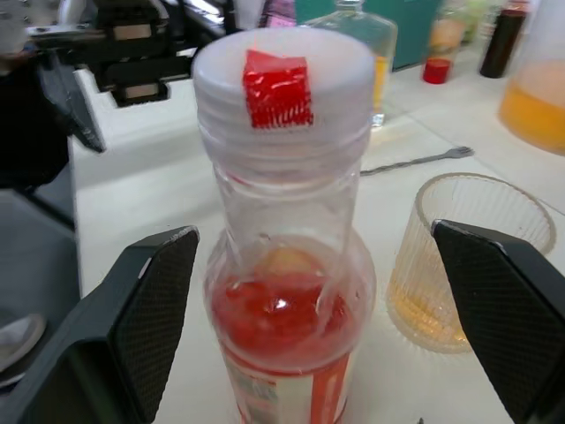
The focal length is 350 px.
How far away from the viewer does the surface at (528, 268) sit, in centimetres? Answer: It's 6.8 cm away.
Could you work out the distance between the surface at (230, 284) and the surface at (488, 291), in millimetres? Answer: The distance is about 73 mm.
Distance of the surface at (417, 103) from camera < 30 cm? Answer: No.
